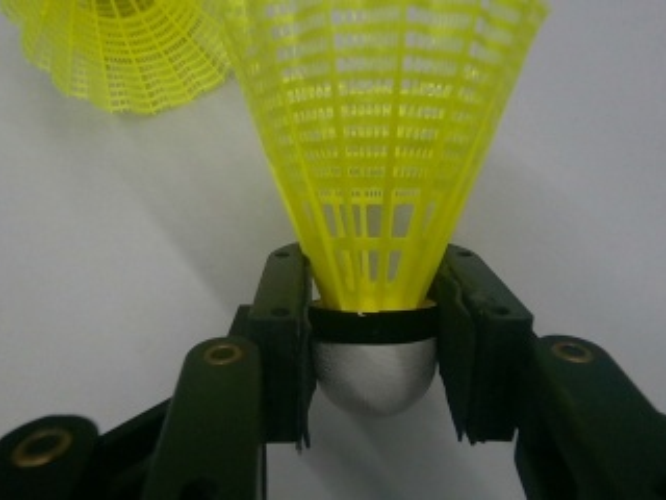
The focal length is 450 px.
- The yellow shuttlecock at [379, 134] is how far from the camera? Round it. Tell me briefly.
- Approximately 7 centimeters.
- What is the Euclidean distance between pixel [386, 263] and pixel [406, 121]? Round it. Tell me briefly.
- I get 2 centimeters.
- distance from camera to pixel [346, 32]? Round it. Tell me briefly.
- 7 centimeters.
- In this picture, how far from the camera is pixel [450, 144]? Round it. Tell me briefly.
- That's 7 centimeters.
